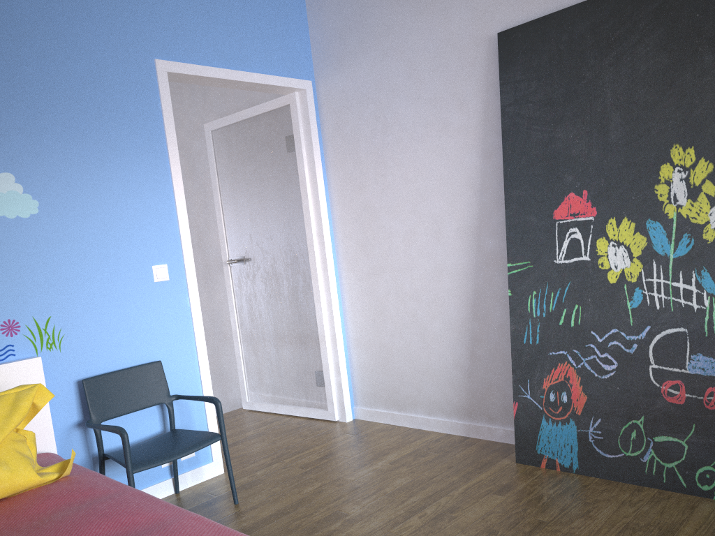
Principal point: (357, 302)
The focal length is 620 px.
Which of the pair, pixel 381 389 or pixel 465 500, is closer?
pixel 465 500

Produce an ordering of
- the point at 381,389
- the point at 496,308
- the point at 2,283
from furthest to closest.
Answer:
the point at 381,389, the point at 496,308, the point at 2,283

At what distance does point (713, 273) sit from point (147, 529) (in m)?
2.11

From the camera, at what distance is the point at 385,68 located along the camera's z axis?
11.2 feet

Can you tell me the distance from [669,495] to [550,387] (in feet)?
2.07

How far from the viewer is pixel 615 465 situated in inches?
102

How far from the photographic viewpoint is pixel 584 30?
8.51 feet

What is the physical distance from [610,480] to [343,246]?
6.60 ft

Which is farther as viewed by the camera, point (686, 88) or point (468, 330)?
point (468, 330)

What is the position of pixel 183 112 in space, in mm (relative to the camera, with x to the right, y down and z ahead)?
(-1364, -1482, 4840)

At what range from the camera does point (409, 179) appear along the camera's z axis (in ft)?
11.2

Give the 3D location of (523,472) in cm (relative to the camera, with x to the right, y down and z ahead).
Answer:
(75, 78, 281)

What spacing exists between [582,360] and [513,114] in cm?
116

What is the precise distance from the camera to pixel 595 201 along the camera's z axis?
260cm

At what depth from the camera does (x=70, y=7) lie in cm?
275

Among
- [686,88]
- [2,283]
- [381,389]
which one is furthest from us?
[381,389]

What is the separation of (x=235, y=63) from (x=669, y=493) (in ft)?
9.68

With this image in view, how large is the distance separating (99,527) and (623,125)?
2358 mm

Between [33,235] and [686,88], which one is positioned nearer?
[686,88]

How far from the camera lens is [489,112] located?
3.01 metres

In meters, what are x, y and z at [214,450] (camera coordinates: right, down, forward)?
(-0.75, 0.77, 3.22)

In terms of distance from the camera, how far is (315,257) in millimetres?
3854

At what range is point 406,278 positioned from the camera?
3.53 meters
